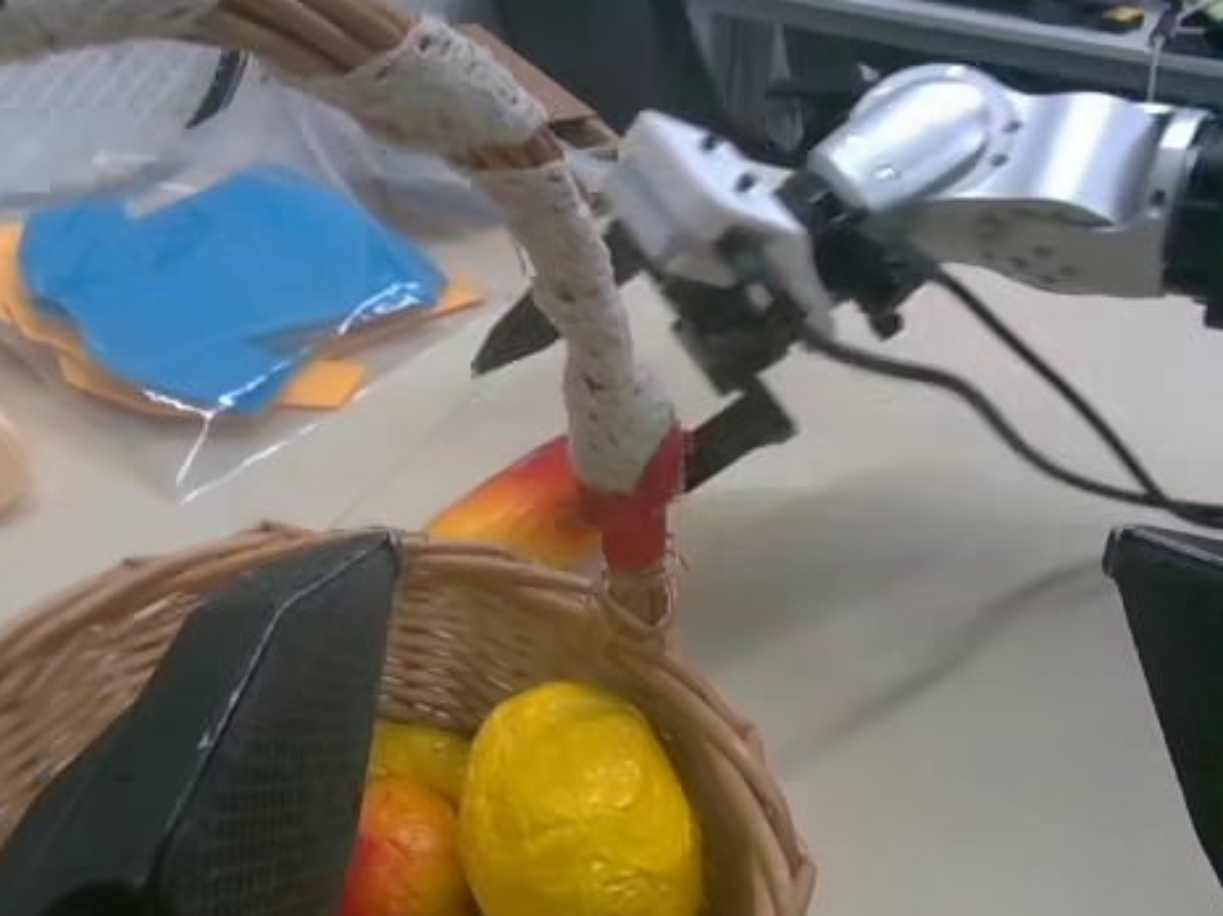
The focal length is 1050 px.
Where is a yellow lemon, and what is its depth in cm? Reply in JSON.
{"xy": [579, 840], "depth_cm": 19.9}
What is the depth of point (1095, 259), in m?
0.328
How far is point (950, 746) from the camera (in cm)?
34.5
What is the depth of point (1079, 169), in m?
0.312
